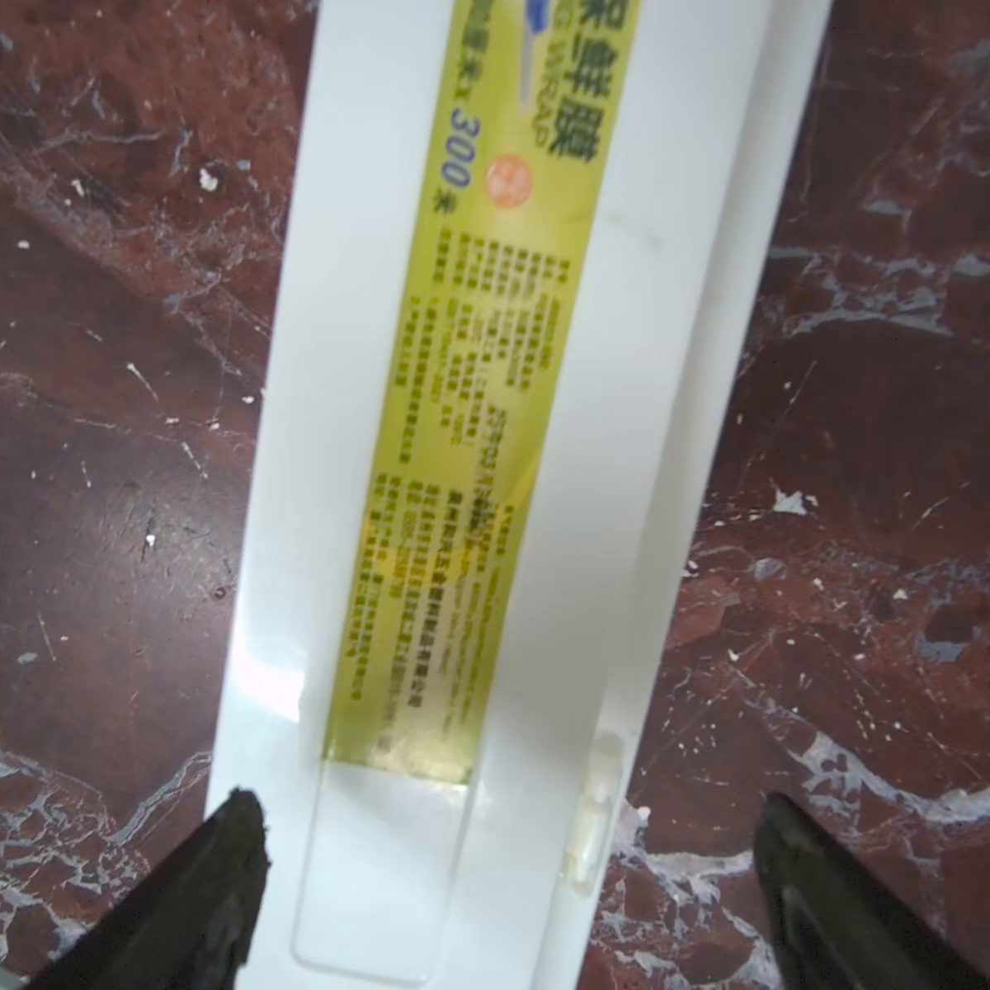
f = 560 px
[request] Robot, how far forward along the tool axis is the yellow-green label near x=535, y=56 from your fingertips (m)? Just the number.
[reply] 0.054
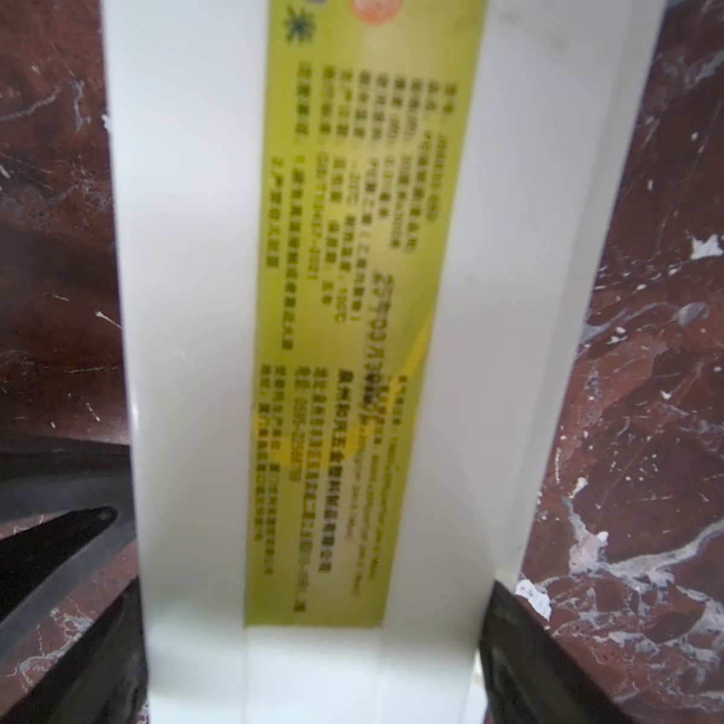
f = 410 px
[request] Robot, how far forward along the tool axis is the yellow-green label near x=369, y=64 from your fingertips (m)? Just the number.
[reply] 0.011
